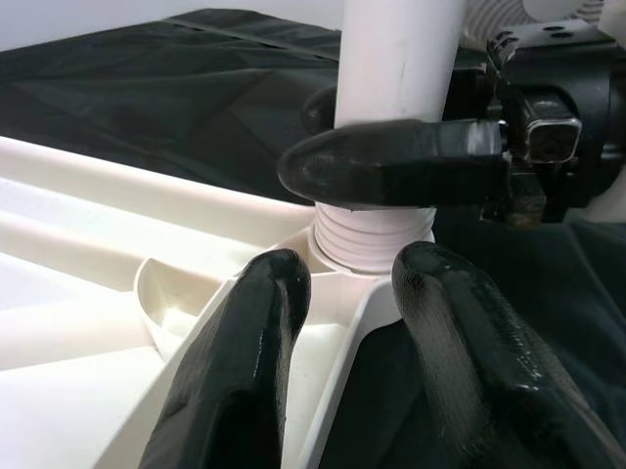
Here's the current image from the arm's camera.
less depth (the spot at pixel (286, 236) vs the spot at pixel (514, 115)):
The spot at pixel (514, 115).
